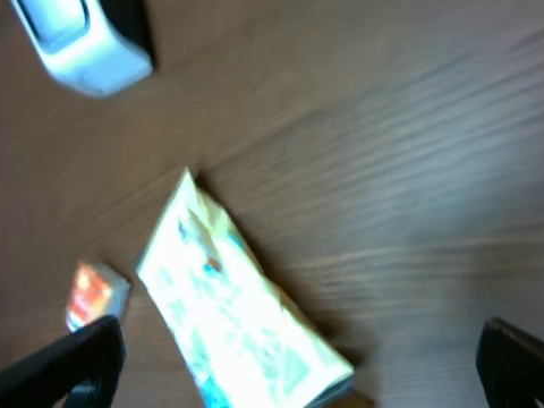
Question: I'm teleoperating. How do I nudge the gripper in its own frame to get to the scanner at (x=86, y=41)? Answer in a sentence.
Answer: Using the gripper's own axes, the move from the fingertips to the scanner at (x=86, y=41) is 19.1 centimeters left, 6.7 centimeters up and 28.4 centimeters forward.

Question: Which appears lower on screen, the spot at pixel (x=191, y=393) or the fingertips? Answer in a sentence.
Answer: The spot at pixel (x=191, y=393) is lower in the photo.

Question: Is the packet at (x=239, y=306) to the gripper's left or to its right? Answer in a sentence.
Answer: The packet at (x=239, y=306) lies to the gripper's left.

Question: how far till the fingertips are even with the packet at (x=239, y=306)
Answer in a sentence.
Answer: Along the gripper's pointing direction, the packet at (x=239, y=306) lies ahead of the fingertips by 16.6 centimeters.

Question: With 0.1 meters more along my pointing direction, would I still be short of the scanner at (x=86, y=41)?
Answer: yes

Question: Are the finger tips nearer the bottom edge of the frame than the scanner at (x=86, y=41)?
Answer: Yes.

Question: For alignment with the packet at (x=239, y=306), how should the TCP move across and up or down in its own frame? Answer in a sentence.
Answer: In the gripper frame, pointing the fingers straight at the packet at (x=239, y=306) calls for a shift of 4.9 centimeters left and 13.1 centimeters down.

